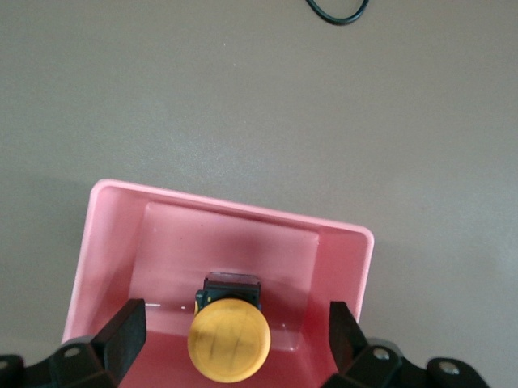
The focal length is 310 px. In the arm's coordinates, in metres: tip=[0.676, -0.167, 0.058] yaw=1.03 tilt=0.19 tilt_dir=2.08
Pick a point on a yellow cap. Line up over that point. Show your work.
Yellow cap: pixel (229, 339)
Where the gripper would land: (240, 309)
Gap right in the picture: about -0.006 m
Gap up in the picture: about -0.008 m
Picture right, in the arm's axes = (cos(yaw), sin(yaw)) = (cos(1.03), sin(1.03)) = (0.515, 0.857)
Picture up, in the arm's axes = (-sin(yaw), cos(yaw)) = (-0.857, 0.515)
Move = gap right * picture right + gap up * picture up = -0.006 * (0.515, 0.857) + (-0.008) * (-0.857, 0.515) = (0.004, -0.009) m
Goal = tip + move = (0.676, -0.167) + (0.004, -0.009) = (0.680, -0.176) m
Distance to move = sqrt(0.004^2 + (-0.009)^2) = 0.010 m
Lined up before the move (within 0.02 m)? 0.010 < 0.02, so yes
